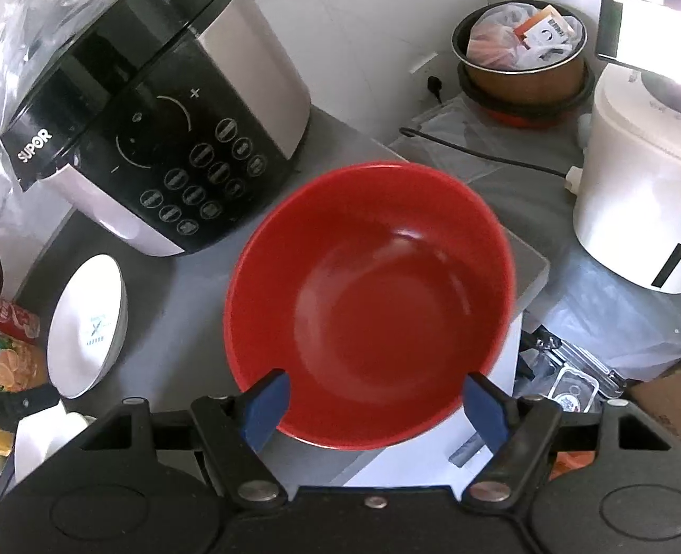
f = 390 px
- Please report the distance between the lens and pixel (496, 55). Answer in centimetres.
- The camera is 51.9 cm from pixel (496, 55).
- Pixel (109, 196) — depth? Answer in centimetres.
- Approximately 26.5 cm.
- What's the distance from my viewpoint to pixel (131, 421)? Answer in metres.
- Roughly 0.079 m.
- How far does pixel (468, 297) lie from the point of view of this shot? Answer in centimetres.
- I'd estimate 22.3 cm.
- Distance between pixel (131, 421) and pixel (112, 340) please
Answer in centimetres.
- My estimate is 33.0 cm.
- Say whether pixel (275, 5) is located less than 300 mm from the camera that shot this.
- Nope.
